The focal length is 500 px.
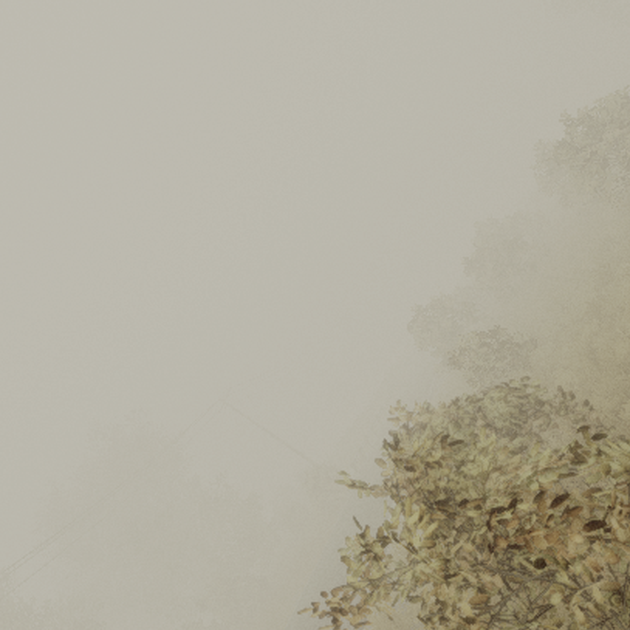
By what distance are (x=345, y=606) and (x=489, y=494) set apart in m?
1.68

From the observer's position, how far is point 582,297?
14118 millimetres

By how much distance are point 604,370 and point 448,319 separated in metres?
14.1

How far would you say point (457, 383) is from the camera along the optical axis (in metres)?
22.6

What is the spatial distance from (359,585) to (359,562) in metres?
0.21

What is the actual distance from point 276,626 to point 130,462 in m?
19.5

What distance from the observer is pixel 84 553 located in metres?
34.4

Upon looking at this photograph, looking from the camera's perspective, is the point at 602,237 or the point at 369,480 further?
the point at 369,480

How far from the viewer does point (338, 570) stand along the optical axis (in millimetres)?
17327

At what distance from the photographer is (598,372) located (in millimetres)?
9509

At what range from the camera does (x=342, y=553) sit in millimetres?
5204

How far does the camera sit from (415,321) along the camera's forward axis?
24.2m

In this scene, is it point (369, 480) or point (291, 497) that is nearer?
point (369, 480)

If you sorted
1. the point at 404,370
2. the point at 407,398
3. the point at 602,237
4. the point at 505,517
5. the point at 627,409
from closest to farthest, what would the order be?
1. the point at 505,517
2. the point at 627,409
3. the point at 602,237
4. the point at 407,398
5. the point at 404,370

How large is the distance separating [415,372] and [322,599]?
28.7 meters

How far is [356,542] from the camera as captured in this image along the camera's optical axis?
5132mm

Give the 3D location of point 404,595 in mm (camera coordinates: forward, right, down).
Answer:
(4325, 775, 2443)

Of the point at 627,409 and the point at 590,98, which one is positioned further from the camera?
the point at 590,98

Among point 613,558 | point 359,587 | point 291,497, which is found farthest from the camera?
point 291,497

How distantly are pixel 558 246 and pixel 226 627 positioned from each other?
28626 mm
